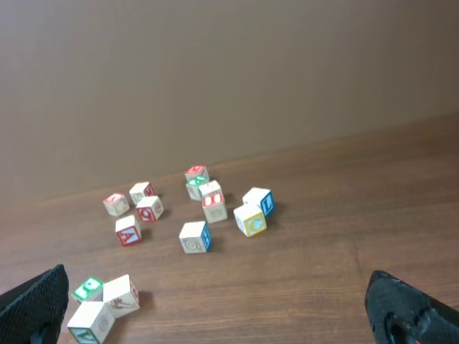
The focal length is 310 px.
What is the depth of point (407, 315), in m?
0.07
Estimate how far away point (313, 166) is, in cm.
52.2
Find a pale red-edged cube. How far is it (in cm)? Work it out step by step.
Location: (150, 208)
Edge pixels: (136, 208), (163, 208)
Apparent size = 163 − 136 = 27 px
Real size ≈ 4.3 cm
Distance = focal length × real size ÷ apparent size = 310 × 4.3 ÷ 27 = 49.4 cm
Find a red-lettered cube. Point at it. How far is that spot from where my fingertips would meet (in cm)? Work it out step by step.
Where the fingertips would meet: pixel (216, 285), depth ≈ 9.5 cm
Red-lettered cube: pixel (127, 225), depth ≈ 45.9 cm
Forward = object depth − fingertip depth = 45.9 − 9.5 = 36.4 cm
Right of the fingertips ≈ -13.2 cm
Down from the fingertips ≈ 4.5 cm
Distance = √(forward² + right² + down²) = √(36.4² + (-13.2)² + 4.5²) = 39.0 cm
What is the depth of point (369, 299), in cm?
9.3
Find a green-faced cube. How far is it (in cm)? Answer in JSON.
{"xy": [89, 291], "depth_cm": 34.8}
